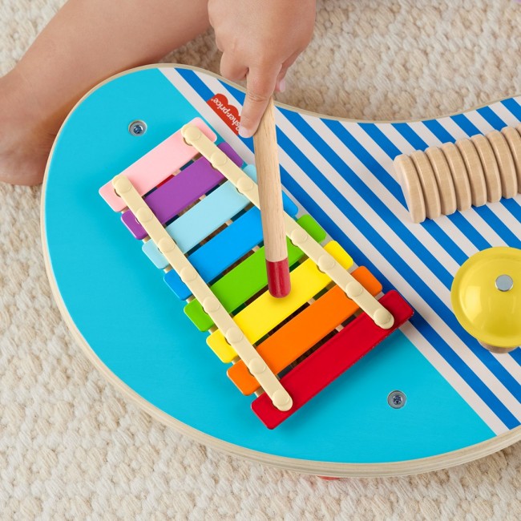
Please tell me how long the orange xylophone key at column 303, row 331 is.
A) 6.8 centimeters
B) 12.3 centimeters
-> B)
To pick up the pink xylophone key at column 156, row 165, how wide is it across?
A) 4.5 centimeters
B) 2.3 centimeters
-> B)
Quick check: width of the yellow xylophone key at column 284, row 306?
-> 2.2 centimeters
